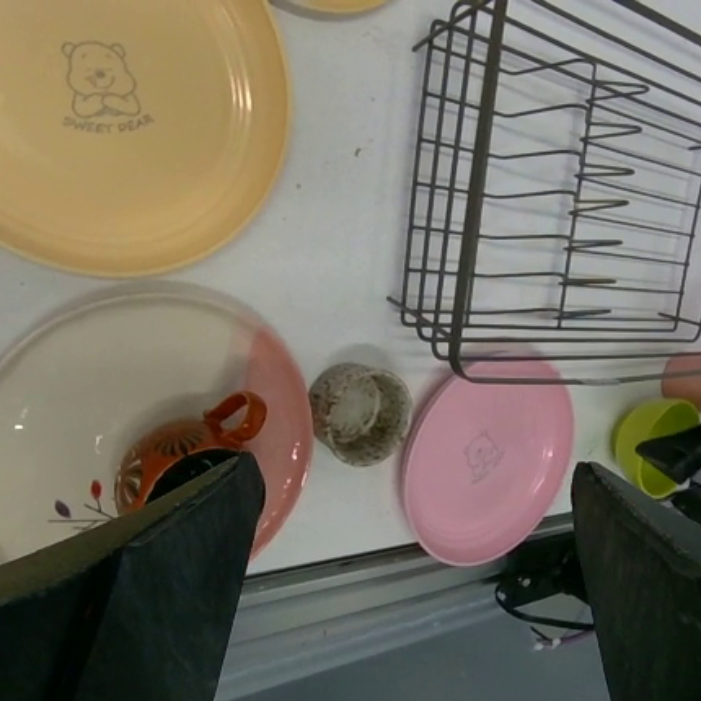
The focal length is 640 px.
The yellow-orange plate at column 100, row 123 is positioned to the gripper's left.
The lateral shift required before the jaws line up with the small greenish cup at column 359, row 411 is two inches to the left.
The lateral offset of the cream-and-pink plate at column 35, row 392 from the gripper fingertips is nine inches to the left.
Depth-wise, along the approach, the cream-and-pink plate at column 35, row 392 lies in front of the fingers by six inches.
